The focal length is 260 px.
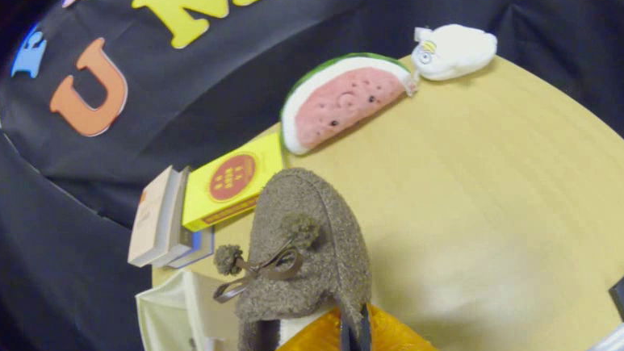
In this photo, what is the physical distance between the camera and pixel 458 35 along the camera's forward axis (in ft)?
1.310

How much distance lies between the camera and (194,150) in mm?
807

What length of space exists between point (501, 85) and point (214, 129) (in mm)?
790

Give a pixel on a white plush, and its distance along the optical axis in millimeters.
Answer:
[454, 51], 407 millimeters

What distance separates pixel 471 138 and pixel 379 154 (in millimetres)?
173

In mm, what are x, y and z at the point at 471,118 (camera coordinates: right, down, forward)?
(289, -130, 410)

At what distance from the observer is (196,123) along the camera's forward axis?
2.446ft

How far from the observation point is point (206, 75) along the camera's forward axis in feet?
2.130

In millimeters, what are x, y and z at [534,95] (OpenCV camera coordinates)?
(428, -201, 352)

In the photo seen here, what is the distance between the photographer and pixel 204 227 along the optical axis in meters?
0.541

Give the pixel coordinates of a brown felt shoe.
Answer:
(307, 244)

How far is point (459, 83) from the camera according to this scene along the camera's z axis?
19.03 inches

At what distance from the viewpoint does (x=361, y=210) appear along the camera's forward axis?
0.417m

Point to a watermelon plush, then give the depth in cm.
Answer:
(343, 99), 47.8 cm

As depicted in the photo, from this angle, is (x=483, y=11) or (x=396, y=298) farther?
(x=483, y=11)

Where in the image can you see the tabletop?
(504, 204)

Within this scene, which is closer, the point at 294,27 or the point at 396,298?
the point at 396,298

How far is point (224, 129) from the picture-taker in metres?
0.780

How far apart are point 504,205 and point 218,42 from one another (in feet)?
2.544

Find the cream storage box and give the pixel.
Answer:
(173, 337)

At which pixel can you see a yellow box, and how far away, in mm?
(232,180), 548 mm

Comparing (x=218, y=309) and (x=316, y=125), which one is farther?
(x=316, y=125)

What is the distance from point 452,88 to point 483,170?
26.8 cm
